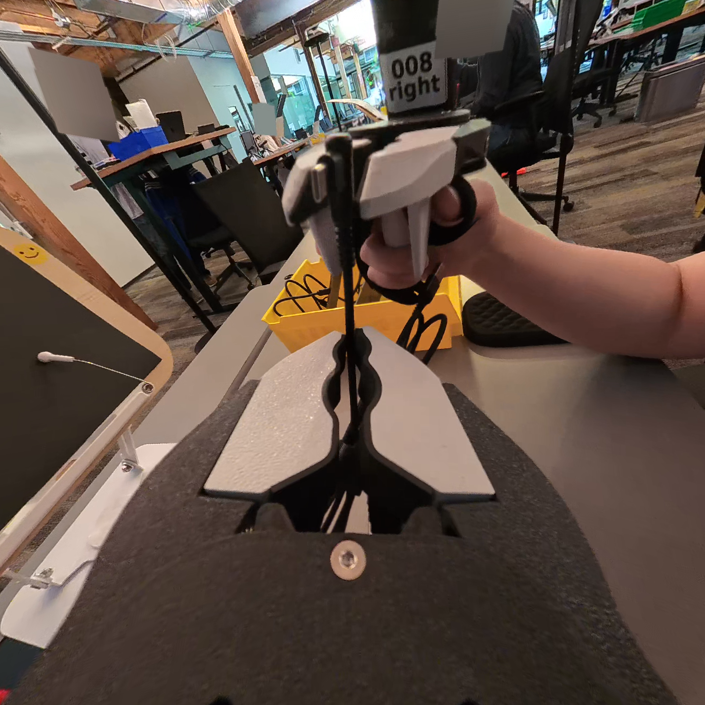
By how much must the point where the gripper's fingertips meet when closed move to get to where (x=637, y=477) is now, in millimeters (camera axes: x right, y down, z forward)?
(243, 114, 107)

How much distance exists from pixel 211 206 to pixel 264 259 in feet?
0.949

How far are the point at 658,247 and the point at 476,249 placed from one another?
202.0 cm

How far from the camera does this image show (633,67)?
4.033 metres

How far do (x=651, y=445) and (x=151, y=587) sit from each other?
375mm

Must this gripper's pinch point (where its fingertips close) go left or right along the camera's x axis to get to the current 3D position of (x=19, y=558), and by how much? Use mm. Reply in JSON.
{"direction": "left", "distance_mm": 1418}

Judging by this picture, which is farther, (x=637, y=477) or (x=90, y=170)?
(x=90, y=170)

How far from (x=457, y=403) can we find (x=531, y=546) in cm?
3.9

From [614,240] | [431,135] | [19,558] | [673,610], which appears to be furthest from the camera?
[614,240]

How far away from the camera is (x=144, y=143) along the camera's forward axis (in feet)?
6.042

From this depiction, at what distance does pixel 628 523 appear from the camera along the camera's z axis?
23.1 cm

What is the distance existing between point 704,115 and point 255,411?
4582 mm

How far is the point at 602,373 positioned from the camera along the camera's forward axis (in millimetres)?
332

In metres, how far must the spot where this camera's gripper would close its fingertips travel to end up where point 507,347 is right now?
0.336

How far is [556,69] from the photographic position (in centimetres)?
142.7

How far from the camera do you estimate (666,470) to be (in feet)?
0.818

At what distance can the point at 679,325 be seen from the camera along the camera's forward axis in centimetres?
26.1

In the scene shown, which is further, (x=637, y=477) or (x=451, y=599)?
(x=637, y=477)

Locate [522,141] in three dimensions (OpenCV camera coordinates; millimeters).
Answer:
(1017, -1260, 1767)

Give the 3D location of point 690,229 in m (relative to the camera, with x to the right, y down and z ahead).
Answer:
(1.771, -0.644, 1.551)

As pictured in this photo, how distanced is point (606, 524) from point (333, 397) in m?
0.274

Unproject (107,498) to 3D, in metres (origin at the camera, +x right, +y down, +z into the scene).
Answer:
(-0.340, 0.202, 0.410)

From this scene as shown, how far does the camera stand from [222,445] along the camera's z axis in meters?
0.073

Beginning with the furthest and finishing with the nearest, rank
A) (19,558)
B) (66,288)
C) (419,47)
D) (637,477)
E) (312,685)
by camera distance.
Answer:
1. (19,558)
2. (66,288)
3. (637,477)
4. (419,47)
5. (312,685)

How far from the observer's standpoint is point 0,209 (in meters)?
2.066

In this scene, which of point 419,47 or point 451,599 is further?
point 419,47

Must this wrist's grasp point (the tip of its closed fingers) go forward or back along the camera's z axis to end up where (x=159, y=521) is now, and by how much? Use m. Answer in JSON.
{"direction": "back", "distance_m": 0.086}
